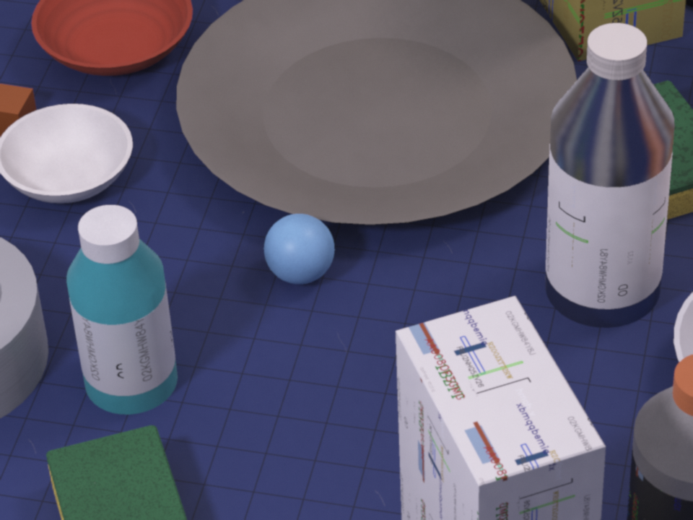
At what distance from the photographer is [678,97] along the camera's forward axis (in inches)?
53.10

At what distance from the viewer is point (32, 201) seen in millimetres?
1342

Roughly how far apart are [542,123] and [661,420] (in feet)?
1.09

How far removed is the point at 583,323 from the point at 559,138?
125 mm

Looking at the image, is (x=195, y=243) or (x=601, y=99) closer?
(x=601, y=99)

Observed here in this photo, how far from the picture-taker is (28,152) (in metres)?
1.36

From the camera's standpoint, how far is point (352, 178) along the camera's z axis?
4.399 ft

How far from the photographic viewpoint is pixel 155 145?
137.4cm

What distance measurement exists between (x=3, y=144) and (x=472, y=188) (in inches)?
11.08

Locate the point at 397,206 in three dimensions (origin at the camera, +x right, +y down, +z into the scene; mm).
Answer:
(29, -31, 1306)

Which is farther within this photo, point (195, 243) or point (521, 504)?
point (195, 243)

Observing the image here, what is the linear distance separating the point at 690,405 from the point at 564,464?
91 millimetres

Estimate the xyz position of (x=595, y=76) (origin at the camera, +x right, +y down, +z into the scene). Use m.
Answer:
(0.128, -0.094, 1.158)

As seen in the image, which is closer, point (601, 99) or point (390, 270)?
point (601, 99)

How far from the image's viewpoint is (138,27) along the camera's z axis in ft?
4.76

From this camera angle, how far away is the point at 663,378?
1223 mm

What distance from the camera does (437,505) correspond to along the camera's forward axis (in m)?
1.05
